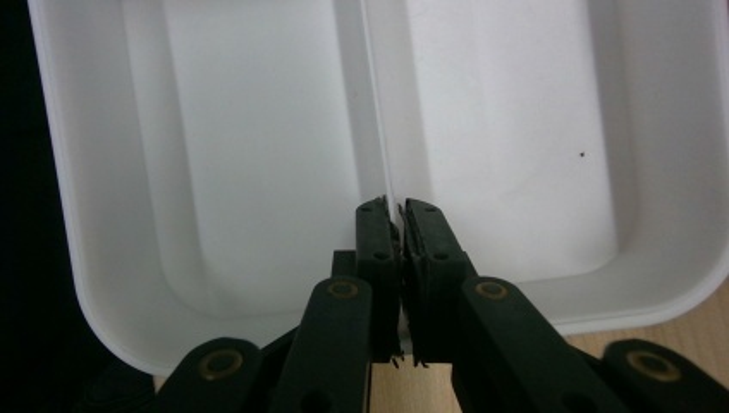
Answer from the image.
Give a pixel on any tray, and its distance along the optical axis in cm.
(250,129), 17.1 cm
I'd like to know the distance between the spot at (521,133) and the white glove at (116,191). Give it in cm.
no white glove in view
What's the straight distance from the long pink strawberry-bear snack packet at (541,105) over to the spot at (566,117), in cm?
not found
